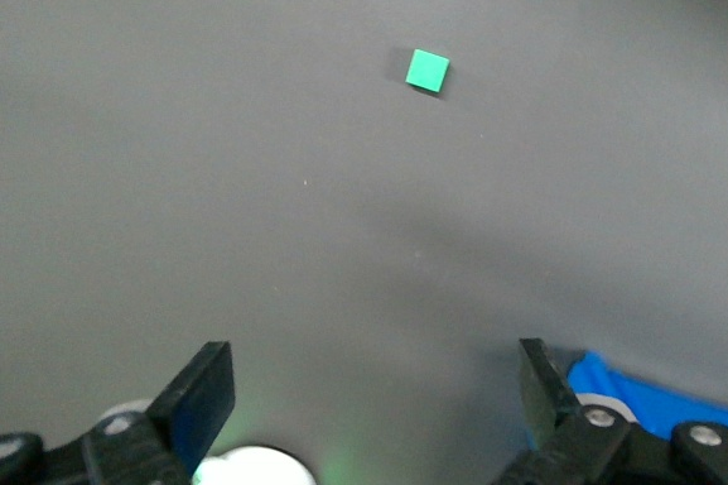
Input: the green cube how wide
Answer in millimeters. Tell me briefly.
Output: Maybe 37 millimeters.
